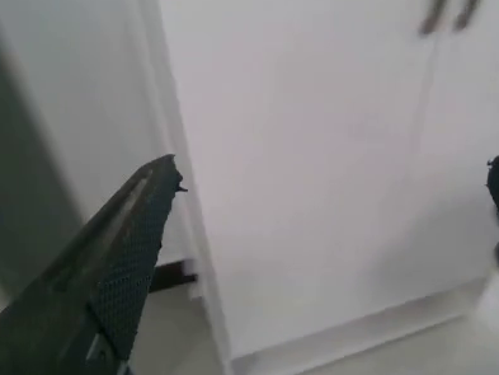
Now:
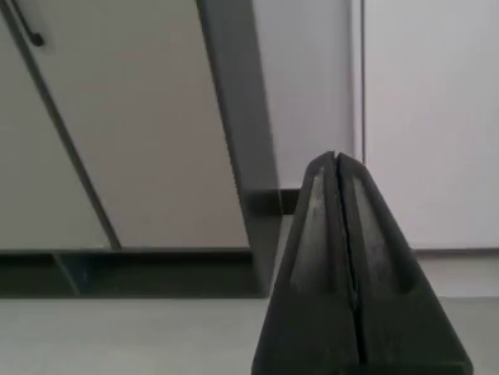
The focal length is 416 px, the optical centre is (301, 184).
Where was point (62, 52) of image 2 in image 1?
out of view
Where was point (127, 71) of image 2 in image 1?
out of view
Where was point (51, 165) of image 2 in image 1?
out of view
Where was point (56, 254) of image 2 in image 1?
out of view
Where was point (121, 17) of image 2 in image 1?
out of view
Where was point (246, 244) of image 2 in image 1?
out of view
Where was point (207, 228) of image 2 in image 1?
out of view
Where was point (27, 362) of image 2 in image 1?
out of view
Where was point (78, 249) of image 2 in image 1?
out of view
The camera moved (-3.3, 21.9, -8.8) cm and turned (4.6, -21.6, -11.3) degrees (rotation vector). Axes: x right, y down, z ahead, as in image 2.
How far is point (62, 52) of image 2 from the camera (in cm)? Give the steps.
Match in image 1: out of view, so can't triangulate
Depth ~ 49.5 cm
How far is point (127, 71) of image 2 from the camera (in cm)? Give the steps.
Match in image 1: out of view, so can't triangulate
Depth ~ 50.2 cm
